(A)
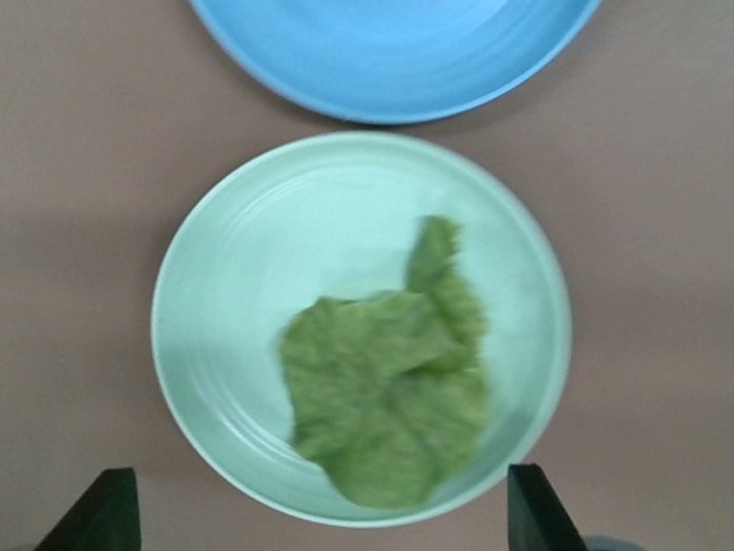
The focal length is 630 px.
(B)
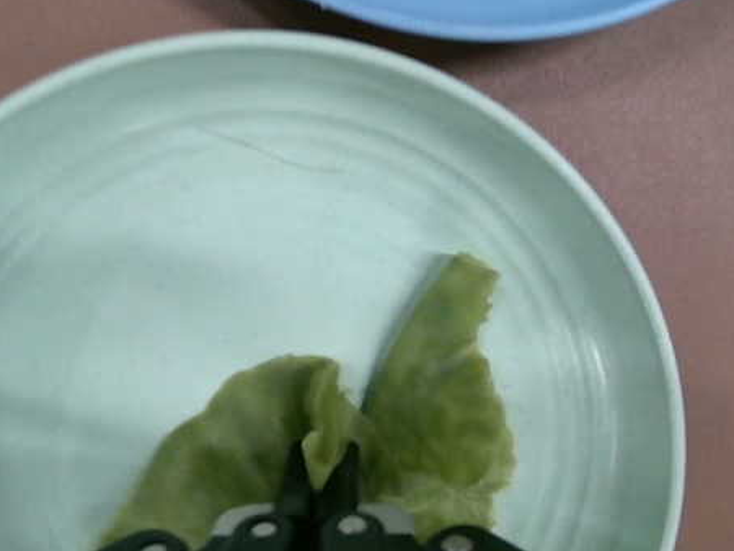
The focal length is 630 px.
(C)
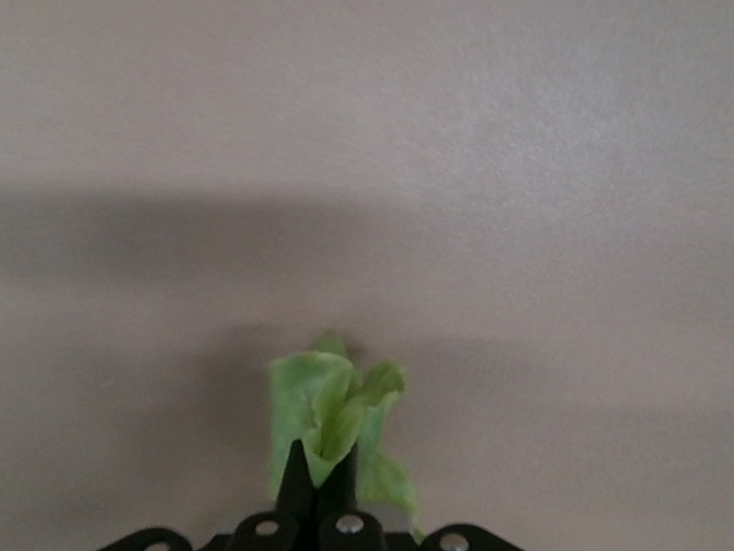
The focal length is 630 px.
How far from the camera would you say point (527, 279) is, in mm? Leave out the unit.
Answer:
209
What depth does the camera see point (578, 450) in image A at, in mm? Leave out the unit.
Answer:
352
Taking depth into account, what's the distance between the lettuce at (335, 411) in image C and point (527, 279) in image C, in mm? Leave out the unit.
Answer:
81
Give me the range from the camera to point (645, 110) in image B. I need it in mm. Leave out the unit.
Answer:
176
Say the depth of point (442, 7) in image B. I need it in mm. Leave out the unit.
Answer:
156
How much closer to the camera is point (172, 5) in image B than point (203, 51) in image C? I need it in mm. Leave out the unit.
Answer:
38
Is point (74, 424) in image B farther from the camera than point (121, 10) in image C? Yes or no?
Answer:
No
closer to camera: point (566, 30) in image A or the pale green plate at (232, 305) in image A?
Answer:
point (566, 30) in image A
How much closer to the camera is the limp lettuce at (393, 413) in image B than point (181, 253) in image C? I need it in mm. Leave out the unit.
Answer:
34
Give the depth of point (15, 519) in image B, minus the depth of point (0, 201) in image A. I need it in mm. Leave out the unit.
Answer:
-166
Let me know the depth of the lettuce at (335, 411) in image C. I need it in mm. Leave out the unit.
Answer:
170
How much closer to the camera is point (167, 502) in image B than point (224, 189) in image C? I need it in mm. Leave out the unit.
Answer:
38
